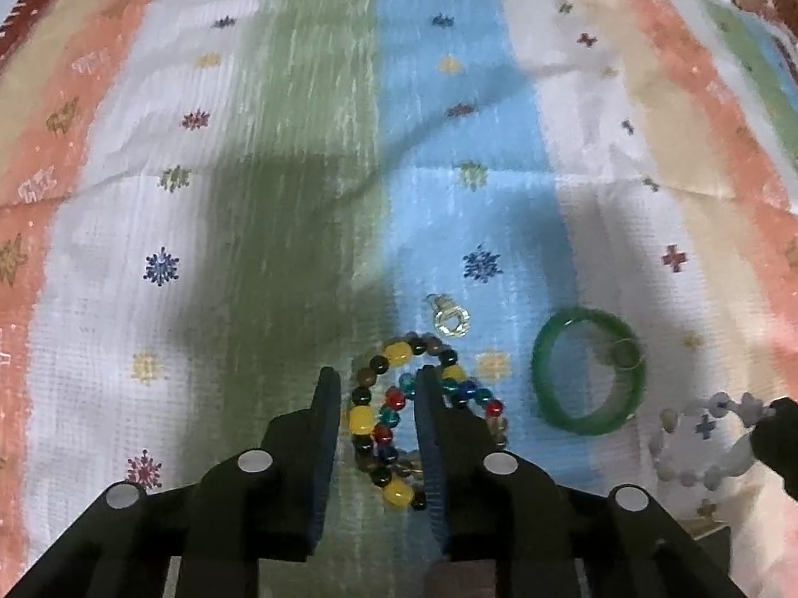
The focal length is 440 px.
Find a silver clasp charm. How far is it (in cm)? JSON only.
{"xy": [448, 317], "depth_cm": 23.4}
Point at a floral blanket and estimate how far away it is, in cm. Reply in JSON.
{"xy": [209, 158], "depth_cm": 26.1}
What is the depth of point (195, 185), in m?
0.250
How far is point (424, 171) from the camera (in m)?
0.266
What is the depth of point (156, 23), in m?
0.316
